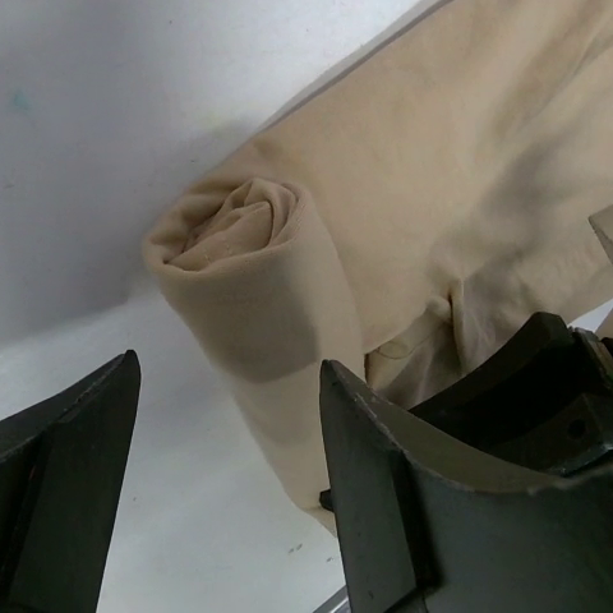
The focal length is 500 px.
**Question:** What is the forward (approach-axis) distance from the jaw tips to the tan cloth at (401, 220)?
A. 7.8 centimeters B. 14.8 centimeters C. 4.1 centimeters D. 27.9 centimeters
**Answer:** A.

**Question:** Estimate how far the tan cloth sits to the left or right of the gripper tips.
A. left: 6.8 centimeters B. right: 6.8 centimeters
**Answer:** B.

